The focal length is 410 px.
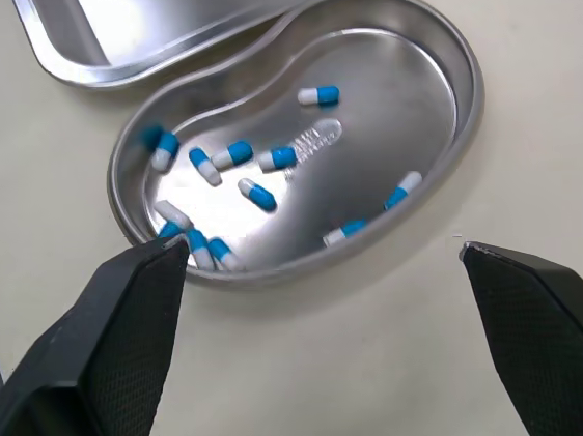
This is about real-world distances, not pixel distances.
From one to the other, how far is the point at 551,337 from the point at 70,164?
22.4 centimetres

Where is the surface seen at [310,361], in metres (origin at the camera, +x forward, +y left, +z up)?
(0.161, -0.007, -0.058)

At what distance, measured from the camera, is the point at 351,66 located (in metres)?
0.217

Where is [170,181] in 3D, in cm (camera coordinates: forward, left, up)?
(19.7, 6.0, 1.8)

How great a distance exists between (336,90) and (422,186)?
73 mm

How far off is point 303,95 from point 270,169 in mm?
44

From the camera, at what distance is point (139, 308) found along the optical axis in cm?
7.0

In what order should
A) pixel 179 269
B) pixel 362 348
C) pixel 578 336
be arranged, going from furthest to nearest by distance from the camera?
pixel 362 348 → pixel 179 269 → pixel 578 336

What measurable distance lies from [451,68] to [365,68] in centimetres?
4.4

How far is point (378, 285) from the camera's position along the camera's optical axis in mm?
172

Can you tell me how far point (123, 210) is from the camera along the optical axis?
0.169 m

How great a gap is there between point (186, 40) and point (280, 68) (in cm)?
5.0

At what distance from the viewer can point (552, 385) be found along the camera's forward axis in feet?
0.223

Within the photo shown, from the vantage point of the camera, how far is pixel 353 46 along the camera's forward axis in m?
0.220

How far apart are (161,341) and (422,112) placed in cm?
17.3

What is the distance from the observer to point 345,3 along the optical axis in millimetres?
208

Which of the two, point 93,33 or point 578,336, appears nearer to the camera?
point 578,336

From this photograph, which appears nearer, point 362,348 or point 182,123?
point 362,348

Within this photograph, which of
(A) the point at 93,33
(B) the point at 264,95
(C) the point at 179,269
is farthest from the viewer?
(A) the point at 93,33

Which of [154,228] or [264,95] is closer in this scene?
[154,228]

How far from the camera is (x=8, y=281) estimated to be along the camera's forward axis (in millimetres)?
191

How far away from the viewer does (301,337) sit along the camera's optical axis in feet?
0.547

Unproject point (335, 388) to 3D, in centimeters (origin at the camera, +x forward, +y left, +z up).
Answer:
(15.5, -1.7, -6.7)
